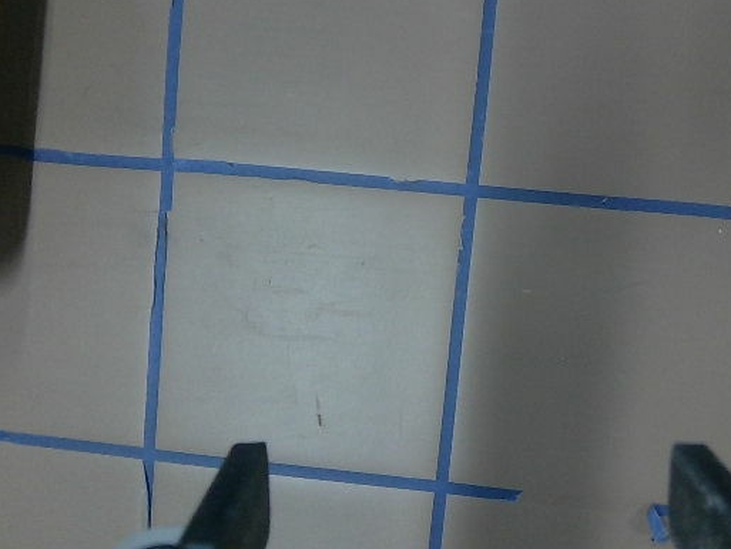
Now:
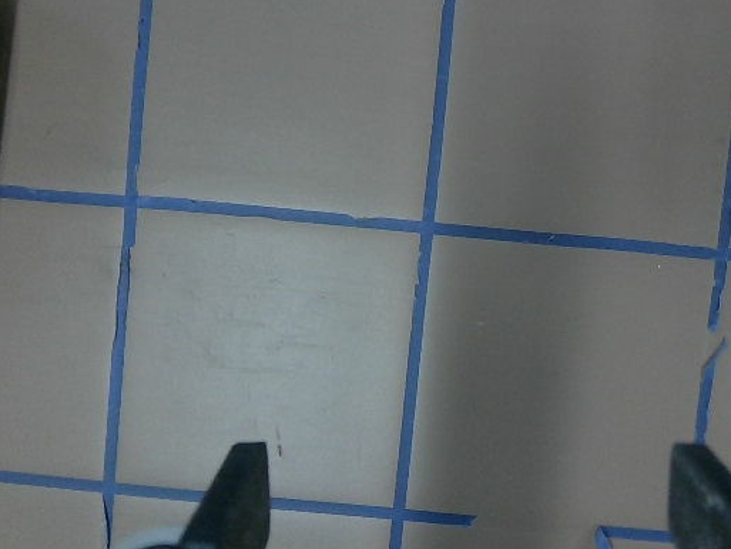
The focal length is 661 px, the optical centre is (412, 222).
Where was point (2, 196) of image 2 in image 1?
[39, 159]
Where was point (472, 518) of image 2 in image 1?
[517, 493]
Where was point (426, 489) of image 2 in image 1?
[470, 463]
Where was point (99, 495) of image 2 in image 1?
[139, 461]
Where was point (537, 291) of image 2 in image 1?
[588, 258]
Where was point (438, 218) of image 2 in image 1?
[482, 181]
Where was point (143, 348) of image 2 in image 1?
[181, 314]
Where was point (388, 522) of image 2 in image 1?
[431, 495]
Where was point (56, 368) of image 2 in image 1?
[95, 334]
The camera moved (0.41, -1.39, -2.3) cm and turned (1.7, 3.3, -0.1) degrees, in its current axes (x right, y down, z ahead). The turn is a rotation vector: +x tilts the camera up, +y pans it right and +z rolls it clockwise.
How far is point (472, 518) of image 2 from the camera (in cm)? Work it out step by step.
In image 1: (517, 493)
Lens distortion: small
Corrected for the turn = (517, 493) rotated by (-1.7, -3.3, 0.1) degrees = (479, 514)
Shift in x = 479 - 472 = 7 px, too small to triangulate
Depth ≈ 55.2 cm
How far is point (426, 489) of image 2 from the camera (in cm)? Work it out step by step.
In image 1: (470, 463)
Lens distortion: small
Corrected for the turn = (470, 463) rotated by (-1.7, -3.3, 0.1) degrees = (432, 485)
Shift in x = 432 - 426 = 6 px, too small to triangulate
Depth ≈ 55.1 cm
